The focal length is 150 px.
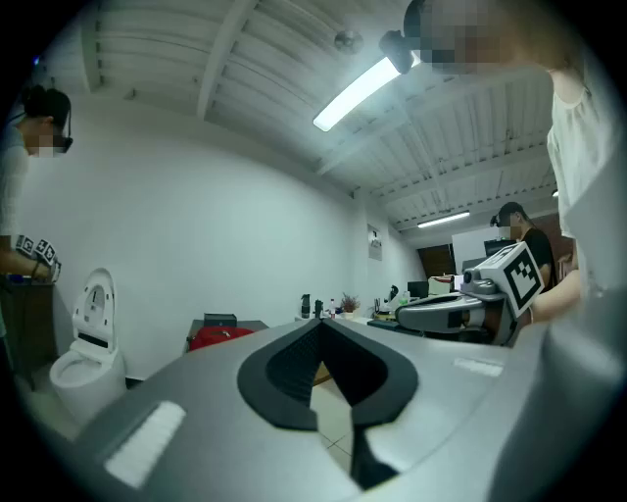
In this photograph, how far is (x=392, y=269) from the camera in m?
3.293

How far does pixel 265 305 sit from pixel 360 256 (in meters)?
1.605

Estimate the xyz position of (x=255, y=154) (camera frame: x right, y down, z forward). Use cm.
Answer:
(-71.0, -111.6, 147.2)

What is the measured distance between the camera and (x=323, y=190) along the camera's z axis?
215.9 centimetres

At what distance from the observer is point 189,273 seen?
962 mm

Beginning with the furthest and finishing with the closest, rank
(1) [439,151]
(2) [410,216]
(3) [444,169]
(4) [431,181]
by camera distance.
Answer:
(2) [410,216] → (4) [431,181] → (3) [444,169] → (1) [439,151]

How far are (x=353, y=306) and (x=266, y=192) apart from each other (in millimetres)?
1541

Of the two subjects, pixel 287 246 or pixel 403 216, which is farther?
pixel 403 216

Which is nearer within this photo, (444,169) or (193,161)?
(193,161)

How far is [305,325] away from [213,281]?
1.313 meters

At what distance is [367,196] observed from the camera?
2604 mm

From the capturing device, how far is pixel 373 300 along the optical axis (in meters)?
2.230

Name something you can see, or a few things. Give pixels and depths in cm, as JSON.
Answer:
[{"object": "backpack", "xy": [220, 337], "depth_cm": 49.1}]

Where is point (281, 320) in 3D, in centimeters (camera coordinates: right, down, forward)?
(-35.8, 72.3, 142.4)

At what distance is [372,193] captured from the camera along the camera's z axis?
108.67 inches

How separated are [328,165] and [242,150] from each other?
3.716ft

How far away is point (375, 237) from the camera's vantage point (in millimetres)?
2539

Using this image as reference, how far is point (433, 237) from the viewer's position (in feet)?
12.595
